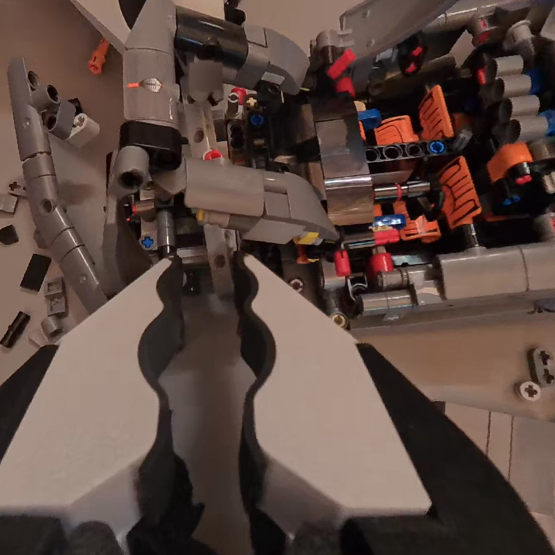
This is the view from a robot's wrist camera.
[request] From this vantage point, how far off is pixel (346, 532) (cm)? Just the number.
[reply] 6.3
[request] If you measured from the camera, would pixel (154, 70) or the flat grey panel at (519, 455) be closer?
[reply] pixel (154, 70)
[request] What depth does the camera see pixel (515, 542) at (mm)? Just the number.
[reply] 63
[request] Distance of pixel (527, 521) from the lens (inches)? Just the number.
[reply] 2.6
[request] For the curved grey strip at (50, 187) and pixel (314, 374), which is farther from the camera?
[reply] curved grey strip at (50, 187)
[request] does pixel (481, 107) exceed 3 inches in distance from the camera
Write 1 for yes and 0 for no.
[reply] 1
